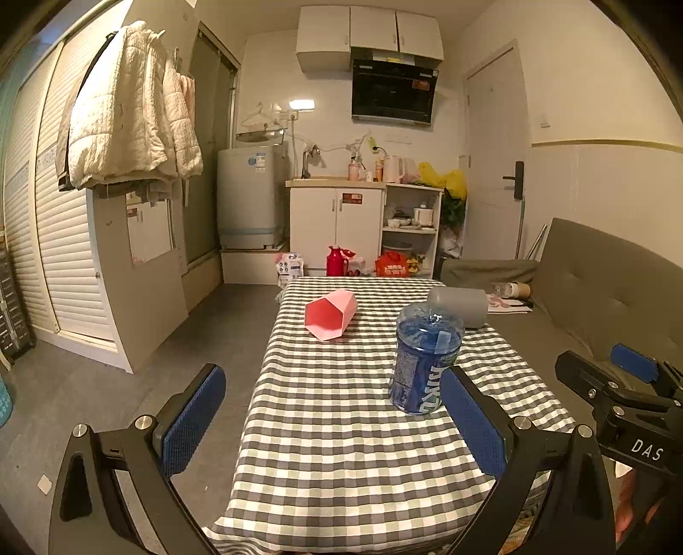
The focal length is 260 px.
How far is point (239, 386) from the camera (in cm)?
98.2
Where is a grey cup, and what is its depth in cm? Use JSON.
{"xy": [459, 305], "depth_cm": 41.2}
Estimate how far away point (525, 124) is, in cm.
105.4
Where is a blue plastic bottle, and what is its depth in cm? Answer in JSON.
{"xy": [423, 363], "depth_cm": 23.3}
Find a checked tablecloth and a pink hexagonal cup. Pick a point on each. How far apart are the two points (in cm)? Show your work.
Checked tablecloth: at (342, 427), depth ≈ 24.6 cm
Pink hexagonal cup: at (331, 315), depth ≈ 41.4 cm
Difference in the image plane ≈ 10.4 cm
Depth difference = 41.4 - 24.6 = 16.8 cm
Distance = sqrt(difference in the image plane^2 + depth difference^2) = sqrt(10.4^2 + 16.8^2) = 19.8 cm
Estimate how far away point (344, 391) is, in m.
0.299
